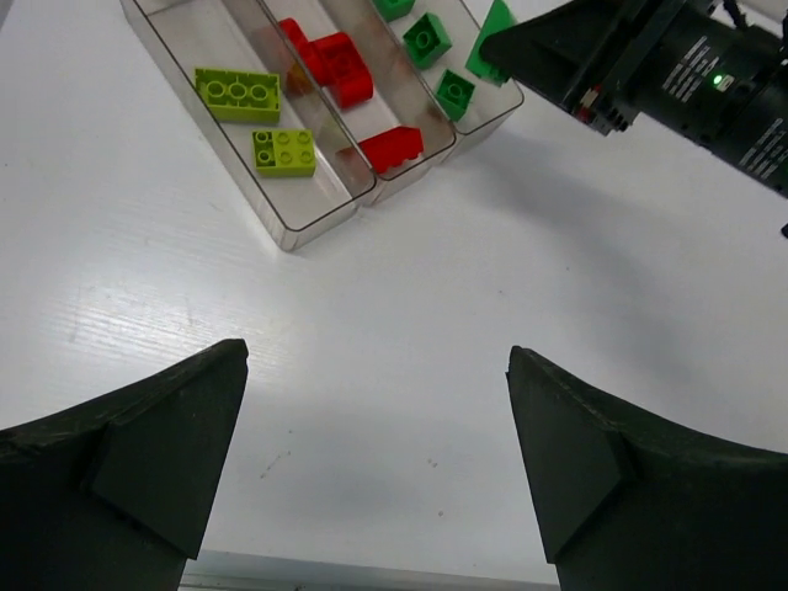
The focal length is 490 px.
The scene depth at the small yellow-green lego @ (283, 150) is 37.4 centimeters.
The scene depth at the red lego @ (351, 79) is 40.4 centimeters.
End to end, the red lego @ (351, 79) spans about 5.9 centimeters.
